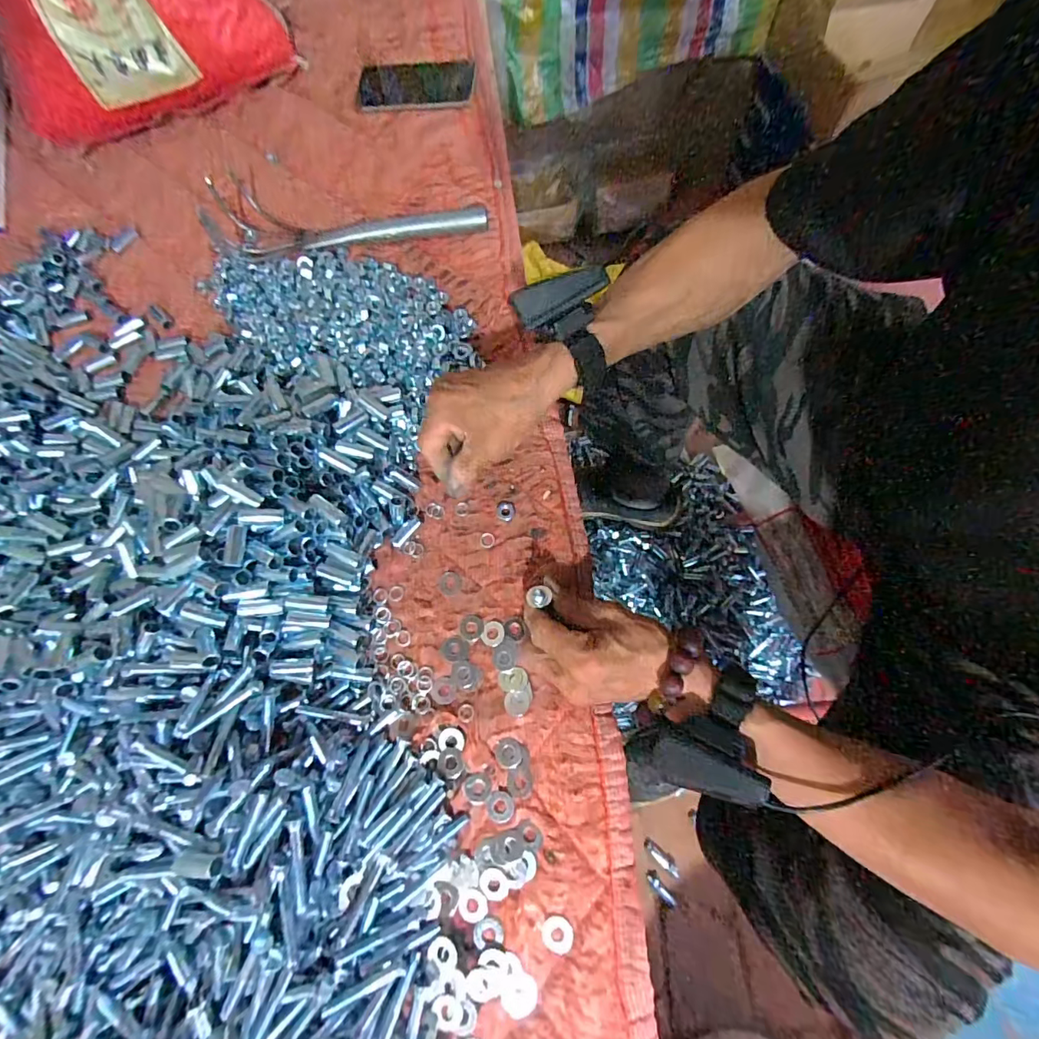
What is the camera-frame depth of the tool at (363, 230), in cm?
54.7
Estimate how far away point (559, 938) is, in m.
0.342
